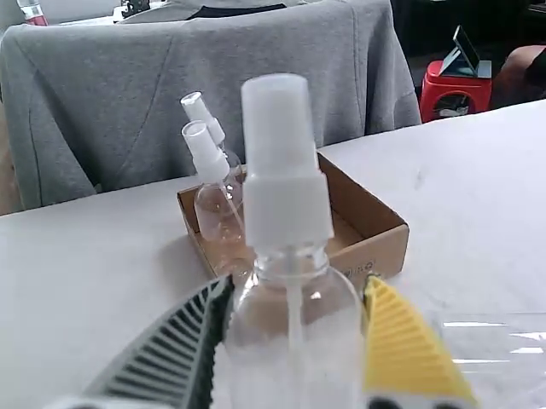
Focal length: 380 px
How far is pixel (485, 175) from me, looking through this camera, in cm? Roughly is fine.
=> 51cm
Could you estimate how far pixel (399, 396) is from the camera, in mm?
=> 75mm
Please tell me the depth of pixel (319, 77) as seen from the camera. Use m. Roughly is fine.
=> 0.56m
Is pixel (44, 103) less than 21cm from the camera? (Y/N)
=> N
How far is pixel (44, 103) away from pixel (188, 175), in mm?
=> 211mm
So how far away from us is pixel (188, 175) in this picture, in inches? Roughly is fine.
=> 24in
